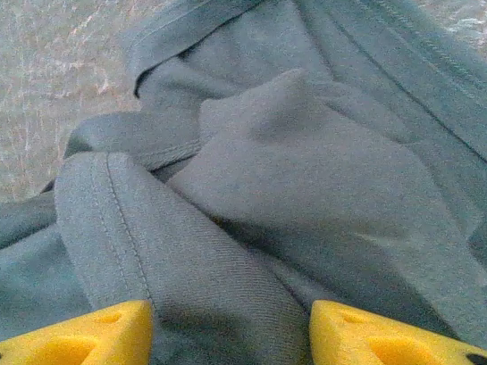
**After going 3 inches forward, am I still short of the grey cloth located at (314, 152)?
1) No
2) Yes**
1) No

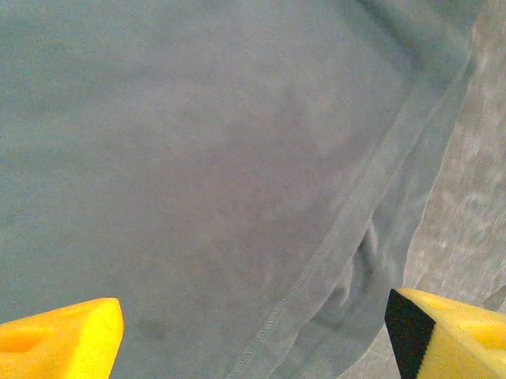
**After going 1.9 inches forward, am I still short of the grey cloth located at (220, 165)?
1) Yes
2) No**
1) Yes

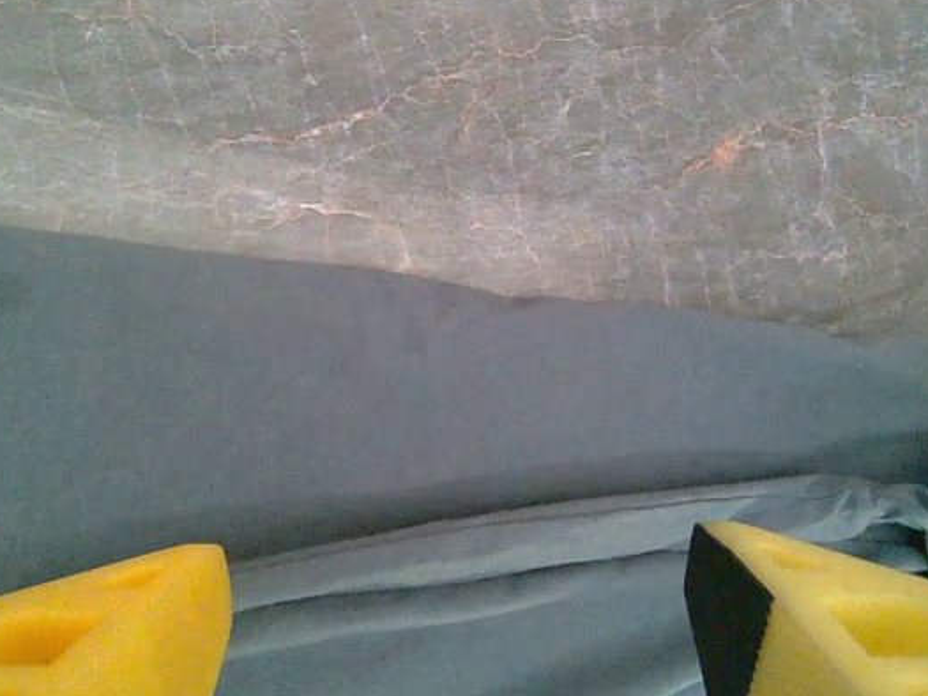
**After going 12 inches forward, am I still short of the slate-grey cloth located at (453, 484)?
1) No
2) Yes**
1) No

